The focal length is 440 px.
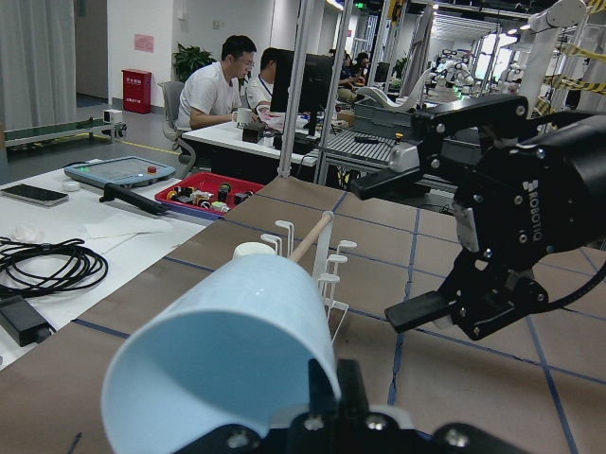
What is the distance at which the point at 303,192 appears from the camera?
1.387 m

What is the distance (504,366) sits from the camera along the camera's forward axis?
0.715 meters

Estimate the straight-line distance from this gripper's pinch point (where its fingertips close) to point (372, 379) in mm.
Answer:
511

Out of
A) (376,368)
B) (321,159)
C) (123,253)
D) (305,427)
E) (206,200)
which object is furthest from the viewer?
(321,159)

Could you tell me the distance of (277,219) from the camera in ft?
3.749

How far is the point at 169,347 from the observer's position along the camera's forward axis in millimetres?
174

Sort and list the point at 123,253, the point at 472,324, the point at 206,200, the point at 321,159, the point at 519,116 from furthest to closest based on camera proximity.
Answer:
1. the point at 321,159
2. the point at 206,200
3. the point at 123,253
4. the point at 472,324
5. the point at 519,116

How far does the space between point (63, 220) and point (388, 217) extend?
34.52 inches

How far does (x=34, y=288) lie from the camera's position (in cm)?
82.1

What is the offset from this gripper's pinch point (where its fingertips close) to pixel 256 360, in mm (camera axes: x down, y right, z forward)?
(0, -34, 31)

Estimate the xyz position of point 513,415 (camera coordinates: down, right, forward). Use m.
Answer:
(0.263, 0.292, 0.615)

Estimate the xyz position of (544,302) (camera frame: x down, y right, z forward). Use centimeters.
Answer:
(4.8, 15.5, 28.4)

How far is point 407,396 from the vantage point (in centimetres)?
61.7

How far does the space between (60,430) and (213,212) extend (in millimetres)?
803

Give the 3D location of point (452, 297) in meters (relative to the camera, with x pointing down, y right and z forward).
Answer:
(0.046, 0.097, 0.291)

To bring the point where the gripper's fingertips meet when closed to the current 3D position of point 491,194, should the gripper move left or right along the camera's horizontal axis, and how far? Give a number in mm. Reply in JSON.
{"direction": "right", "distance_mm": 98}

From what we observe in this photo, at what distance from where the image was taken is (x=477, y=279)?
0.279 meters

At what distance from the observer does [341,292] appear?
85.3 cm

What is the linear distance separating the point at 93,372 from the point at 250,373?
47.1 cm

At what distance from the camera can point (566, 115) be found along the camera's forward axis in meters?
0.293

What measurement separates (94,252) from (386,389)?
0.703 meters

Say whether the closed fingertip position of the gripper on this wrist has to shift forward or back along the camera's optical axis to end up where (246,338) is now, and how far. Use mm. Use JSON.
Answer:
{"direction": "forward", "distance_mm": 36}

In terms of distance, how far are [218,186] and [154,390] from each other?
1338 millimetres

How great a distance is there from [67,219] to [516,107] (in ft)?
3.735

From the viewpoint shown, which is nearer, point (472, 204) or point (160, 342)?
point (160, 342)
